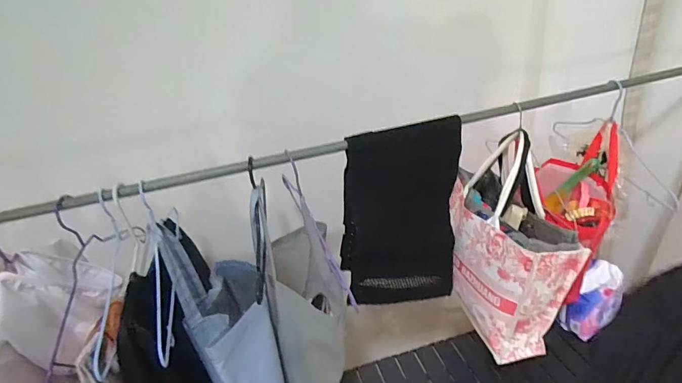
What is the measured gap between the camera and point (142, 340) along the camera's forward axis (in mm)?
673

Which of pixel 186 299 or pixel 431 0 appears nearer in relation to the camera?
pixel 186 299

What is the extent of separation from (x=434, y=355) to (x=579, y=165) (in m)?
0.655

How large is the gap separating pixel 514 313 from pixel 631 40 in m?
0.897

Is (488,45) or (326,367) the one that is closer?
(326,367)

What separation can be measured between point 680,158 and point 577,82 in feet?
1.191

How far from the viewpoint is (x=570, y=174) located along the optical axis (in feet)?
3.449

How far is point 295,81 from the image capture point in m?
1.217

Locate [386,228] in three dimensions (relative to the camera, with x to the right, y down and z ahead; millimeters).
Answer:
(104, 83, 913)

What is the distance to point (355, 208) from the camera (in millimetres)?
878

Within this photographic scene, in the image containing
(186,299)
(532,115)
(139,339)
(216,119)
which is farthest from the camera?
(532,115)

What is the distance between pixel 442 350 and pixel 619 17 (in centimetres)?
107.8

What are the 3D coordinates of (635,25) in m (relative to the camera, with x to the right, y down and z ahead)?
(0.847, -0.479, 1.157)

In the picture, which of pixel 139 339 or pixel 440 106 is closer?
pixel 139 339

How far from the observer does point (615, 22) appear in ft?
3.757

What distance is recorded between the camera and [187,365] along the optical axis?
31.44 inches

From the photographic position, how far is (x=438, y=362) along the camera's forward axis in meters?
1.144

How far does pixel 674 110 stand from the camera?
1.145 m

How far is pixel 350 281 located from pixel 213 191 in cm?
47.6

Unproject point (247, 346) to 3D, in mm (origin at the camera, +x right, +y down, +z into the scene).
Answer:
(-175, 291, 753)

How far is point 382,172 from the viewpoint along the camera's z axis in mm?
862

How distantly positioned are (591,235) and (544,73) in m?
0.513

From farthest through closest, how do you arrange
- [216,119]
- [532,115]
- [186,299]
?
[532,115] > [216,119] > [186,299]
